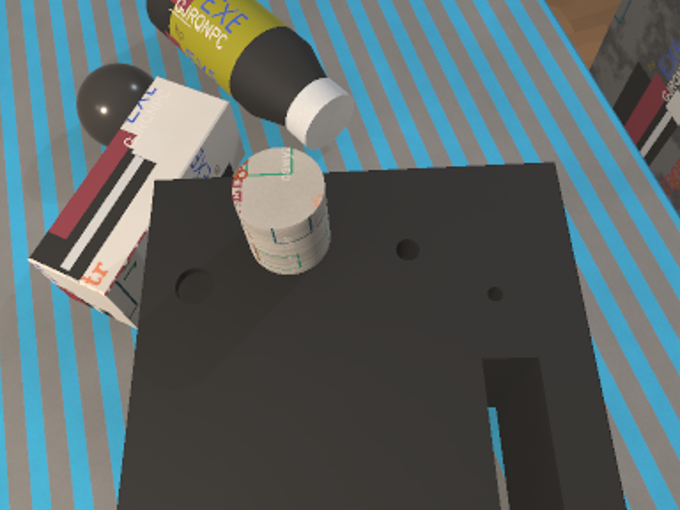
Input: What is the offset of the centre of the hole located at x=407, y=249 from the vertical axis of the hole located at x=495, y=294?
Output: 30 mm.
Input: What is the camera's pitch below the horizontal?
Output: 66°.
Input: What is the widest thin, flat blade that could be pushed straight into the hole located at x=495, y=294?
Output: 5 mm.
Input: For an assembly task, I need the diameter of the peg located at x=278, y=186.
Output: 26 mm.
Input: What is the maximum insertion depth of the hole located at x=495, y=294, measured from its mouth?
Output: 9 mm.
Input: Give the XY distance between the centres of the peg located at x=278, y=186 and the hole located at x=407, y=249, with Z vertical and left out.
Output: 38 mm.
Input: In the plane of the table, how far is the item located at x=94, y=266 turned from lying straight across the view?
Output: 66°.
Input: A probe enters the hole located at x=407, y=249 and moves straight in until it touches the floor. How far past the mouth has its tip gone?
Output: 15 mm.
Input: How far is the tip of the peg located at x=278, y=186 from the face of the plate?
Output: 33 mm.
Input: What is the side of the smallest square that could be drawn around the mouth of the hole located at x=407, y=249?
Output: 7 mm.
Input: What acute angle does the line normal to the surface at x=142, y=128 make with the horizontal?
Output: 90°.
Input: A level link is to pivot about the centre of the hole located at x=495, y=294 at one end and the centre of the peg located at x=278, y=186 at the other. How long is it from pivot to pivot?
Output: 67 mm.
